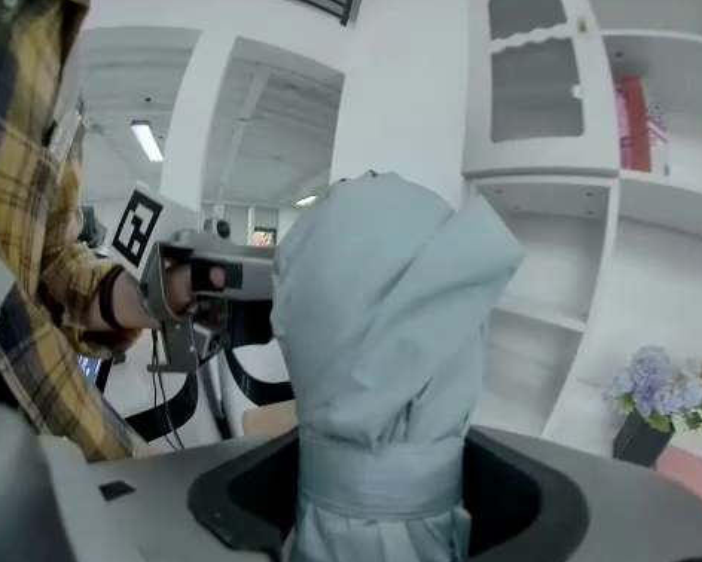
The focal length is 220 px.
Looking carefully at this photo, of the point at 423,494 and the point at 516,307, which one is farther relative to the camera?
the point at 516,307

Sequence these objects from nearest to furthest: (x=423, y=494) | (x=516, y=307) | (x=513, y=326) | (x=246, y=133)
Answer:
(x=423, y=494) → (x=516, y=307) → (x=513, y=326) → (x=246, y=133)

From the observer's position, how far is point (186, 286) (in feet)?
0.555

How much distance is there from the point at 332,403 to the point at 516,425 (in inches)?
19.29

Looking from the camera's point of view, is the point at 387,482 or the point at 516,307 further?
the point at 516,307

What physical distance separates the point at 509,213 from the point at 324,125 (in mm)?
2356

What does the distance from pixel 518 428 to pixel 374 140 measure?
1275 millimetres

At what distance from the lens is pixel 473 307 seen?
0.244 feet

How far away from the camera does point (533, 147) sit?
29.3 centimetres

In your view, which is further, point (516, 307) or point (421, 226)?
point (516, 307)

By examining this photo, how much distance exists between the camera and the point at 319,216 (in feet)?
0.315

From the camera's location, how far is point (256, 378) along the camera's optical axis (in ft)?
2.079

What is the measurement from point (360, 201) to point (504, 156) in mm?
424

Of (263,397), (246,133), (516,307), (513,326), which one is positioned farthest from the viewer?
(246,133)

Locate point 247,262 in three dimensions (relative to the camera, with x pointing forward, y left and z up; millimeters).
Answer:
(160, 75, 14)

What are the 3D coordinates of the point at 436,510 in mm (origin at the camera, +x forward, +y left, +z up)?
(56, -30, -89)

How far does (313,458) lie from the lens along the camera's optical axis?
7.2cm

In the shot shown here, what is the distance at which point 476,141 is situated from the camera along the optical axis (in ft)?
1.258

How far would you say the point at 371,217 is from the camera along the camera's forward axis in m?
0.086

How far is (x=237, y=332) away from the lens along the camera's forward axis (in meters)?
0.215

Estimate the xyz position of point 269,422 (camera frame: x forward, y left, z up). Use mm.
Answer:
(457, 200, -323)

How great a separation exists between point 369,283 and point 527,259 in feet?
2.093
